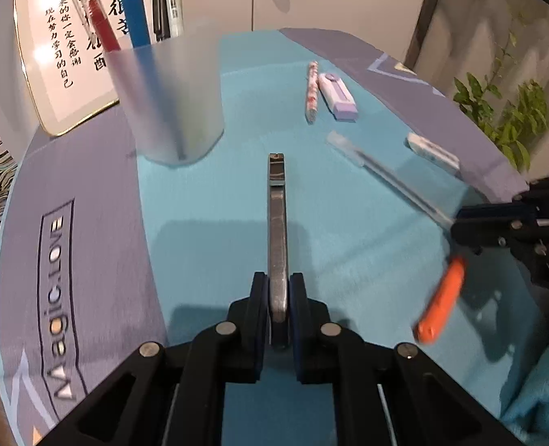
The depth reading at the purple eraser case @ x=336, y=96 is twenty-one centimetres.
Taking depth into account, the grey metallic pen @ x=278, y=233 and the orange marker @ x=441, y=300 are eleven centimetres apart.
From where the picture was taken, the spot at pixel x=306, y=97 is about twenty-two centimetres away.
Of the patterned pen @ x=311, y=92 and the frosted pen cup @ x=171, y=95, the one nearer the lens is the frosted pen cup.
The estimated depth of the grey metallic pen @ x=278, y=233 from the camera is fourteen centimetres.
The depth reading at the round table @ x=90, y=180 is sixteen centimetres.
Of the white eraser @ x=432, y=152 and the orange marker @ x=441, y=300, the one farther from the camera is the white eraser.
